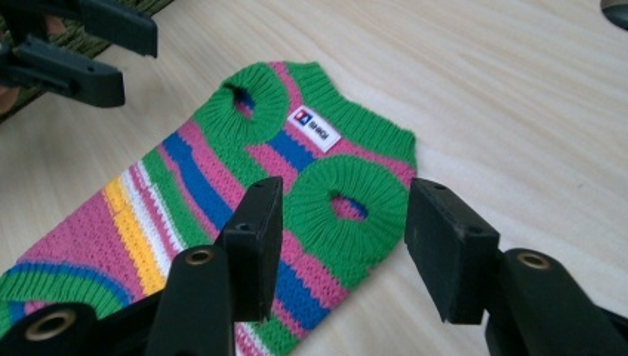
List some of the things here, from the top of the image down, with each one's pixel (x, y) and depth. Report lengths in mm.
- striped knitted pet sweater: [347, 171]; 184 mm
- black plastic object: [452, 248]; 89 mm

